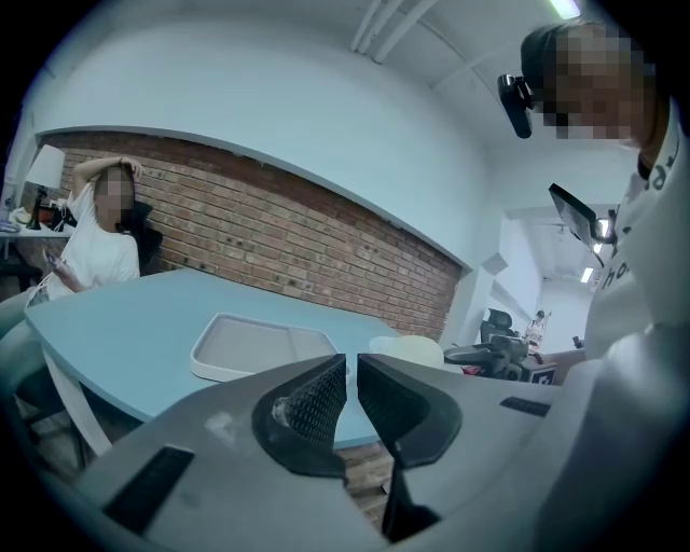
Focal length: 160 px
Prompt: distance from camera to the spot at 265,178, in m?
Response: The camera is 0.783 meters from the spot at 265,178.

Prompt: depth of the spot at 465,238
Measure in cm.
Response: Around 130.3 centimeters.

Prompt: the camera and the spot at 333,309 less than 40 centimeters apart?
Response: No

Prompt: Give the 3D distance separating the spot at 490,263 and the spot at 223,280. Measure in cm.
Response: approx 217.8 centimeters

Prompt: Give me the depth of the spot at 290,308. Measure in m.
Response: Depth: 0.722 meters.

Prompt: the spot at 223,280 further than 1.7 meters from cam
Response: No

